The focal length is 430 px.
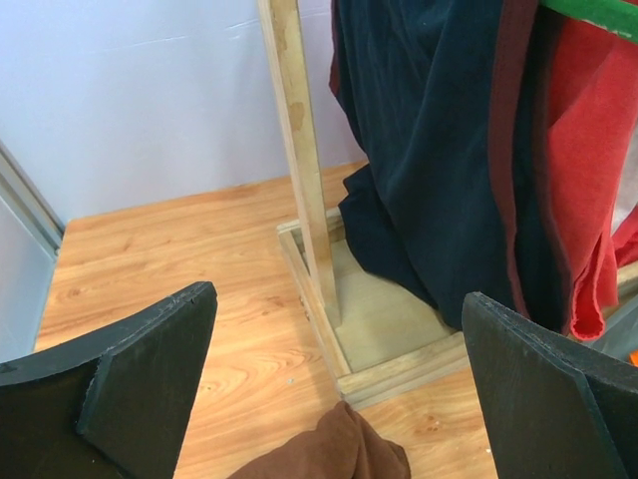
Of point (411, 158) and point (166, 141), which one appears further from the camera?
point (166, 141)

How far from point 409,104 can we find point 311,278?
0.220 meters

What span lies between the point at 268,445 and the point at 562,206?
0.335 meters

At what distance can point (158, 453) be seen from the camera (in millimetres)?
108

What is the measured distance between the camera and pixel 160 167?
650 mm

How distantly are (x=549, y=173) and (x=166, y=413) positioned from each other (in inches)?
9.29

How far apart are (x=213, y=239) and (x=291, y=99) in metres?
0.367

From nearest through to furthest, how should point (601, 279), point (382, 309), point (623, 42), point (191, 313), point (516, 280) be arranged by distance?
point (191, 313), point (623, 42), point (516, 280), point (601, 279), point (382, 309)

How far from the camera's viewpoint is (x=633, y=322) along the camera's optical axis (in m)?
0.433

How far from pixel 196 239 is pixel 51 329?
0.682 ft

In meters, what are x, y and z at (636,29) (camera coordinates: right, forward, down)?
(0.125, 0.162, -0.083)

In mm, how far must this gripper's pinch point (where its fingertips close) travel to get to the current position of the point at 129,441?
77

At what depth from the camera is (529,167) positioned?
0.252 m

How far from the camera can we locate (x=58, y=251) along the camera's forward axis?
0.649 m

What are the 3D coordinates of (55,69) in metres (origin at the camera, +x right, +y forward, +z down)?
(-0.317, 0.531, -0.205)

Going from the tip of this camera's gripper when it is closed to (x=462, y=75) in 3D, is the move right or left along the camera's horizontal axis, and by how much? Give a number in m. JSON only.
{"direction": "right", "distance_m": 0.075}

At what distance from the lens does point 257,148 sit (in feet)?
2.163

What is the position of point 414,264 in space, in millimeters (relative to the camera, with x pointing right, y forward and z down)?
(104, 467, 28)

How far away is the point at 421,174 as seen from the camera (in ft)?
1.090

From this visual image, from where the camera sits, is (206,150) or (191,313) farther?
(206,150)

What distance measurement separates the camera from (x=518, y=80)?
0.714 ft

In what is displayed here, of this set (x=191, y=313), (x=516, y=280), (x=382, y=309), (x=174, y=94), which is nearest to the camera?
(x=191, y=313)

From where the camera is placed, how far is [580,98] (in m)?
0.207

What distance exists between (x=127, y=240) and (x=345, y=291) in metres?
0.334

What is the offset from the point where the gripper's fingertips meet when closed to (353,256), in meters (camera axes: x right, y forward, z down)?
(0.039, 0.414, 0.003)

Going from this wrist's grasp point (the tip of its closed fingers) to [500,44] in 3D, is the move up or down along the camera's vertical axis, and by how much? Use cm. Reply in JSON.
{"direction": "up", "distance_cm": 11.8}

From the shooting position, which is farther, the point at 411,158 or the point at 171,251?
the point at 171,251
